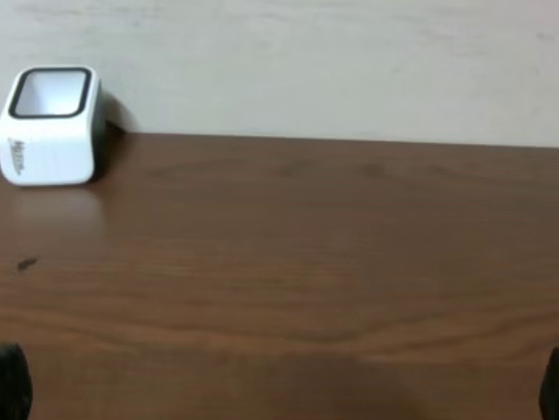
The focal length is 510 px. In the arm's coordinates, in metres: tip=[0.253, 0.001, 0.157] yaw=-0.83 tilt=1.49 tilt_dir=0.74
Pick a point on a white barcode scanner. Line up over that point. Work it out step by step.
White barcode scanner: pixel (54, 124)
Spot straight below the gripper: below the image
Error right in the image ~ -0.216 m
Error up in the image ~ 0.383 m
Image right, in the arm's axes = (cos(yaw), sin(yaw)) = (cos(-0.83), sin(-0.83)) = (0.675, -0.738)
Image up, in the arm's axes = (-sin(yaw), cos(yaw)) = (0.738, 0.675)
Move = error right * image right + error up * image up = -0.216 * (0.675, -0.738) + 0.383 * (0.738, 0.675) = (0.137, 0.418) m
New position = tip + move = (0.253, 0.001) + (0.137, 0.418) = (0.390, 0.419) m
Length of the move = sqrt(0.137**2 + 0.418**2) = 0.440 m
Lined up to begin with (within 0.02 m)? 0.440 >= 0.02, so no
